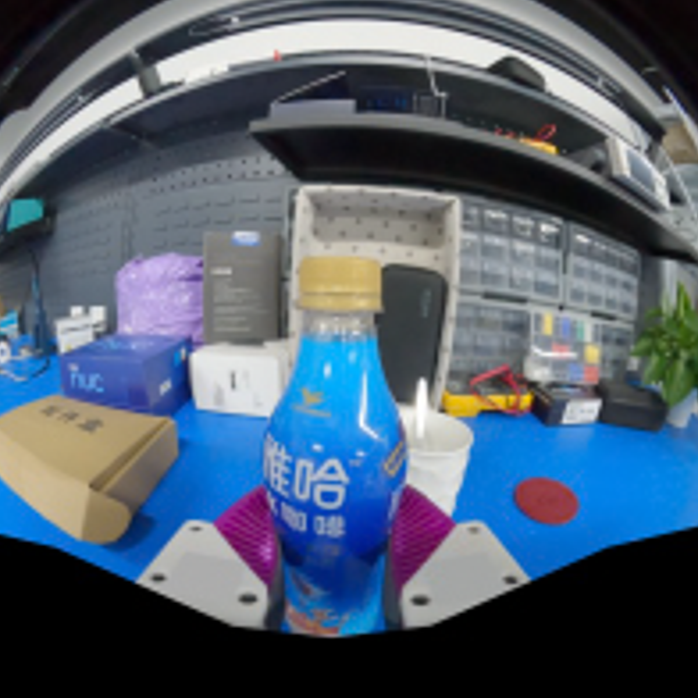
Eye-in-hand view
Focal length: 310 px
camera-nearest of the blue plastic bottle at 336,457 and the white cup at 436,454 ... blue plastic bottle
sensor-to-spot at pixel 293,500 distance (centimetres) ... 9
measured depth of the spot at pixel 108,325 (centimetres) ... 81
